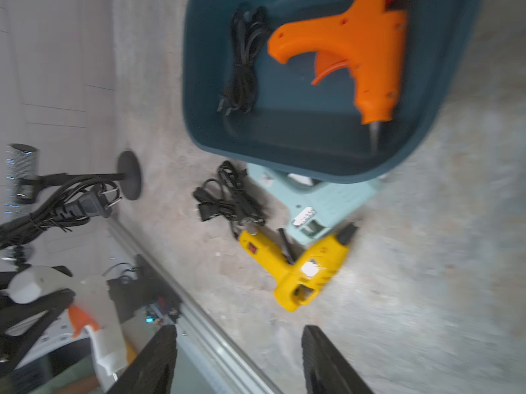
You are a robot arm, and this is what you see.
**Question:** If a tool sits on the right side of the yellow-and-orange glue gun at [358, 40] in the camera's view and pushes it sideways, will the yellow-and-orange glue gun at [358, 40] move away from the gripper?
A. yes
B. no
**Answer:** B. no

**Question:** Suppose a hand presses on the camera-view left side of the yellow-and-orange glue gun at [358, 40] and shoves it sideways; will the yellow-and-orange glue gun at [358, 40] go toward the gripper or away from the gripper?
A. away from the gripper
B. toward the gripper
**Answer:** A. away from the gripper

